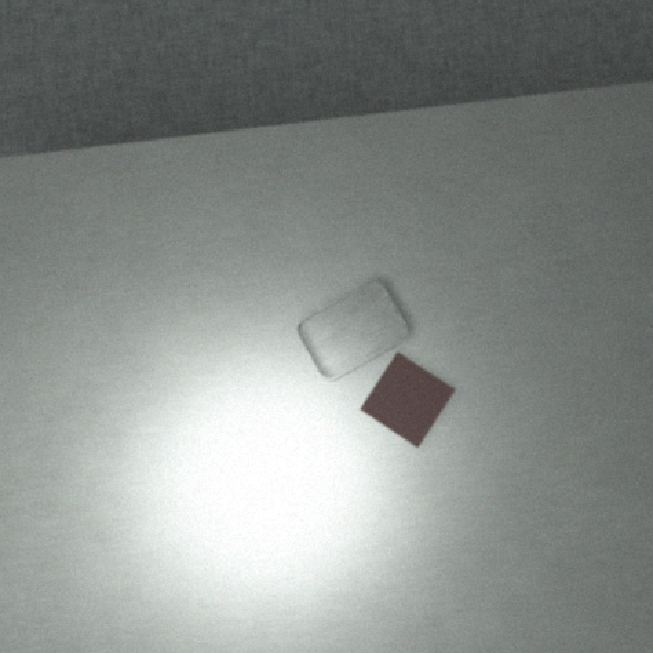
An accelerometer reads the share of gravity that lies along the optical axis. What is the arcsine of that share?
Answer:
80°
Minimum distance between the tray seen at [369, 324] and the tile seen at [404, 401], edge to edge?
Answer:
0.6 centimetres
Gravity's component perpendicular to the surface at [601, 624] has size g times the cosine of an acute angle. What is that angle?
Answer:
0°
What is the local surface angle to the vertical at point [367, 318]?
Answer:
90°
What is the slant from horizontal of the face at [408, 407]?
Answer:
0°
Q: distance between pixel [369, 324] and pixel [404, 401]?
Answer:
9.8 centimetres
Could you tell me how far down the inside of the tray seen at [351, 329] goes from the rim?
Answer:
1.2 centimetres
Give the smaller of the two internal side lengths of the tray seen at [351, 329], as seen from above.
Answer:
7.6 centimetres
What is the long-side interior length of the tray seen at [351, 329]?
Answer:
11.1 centimetres
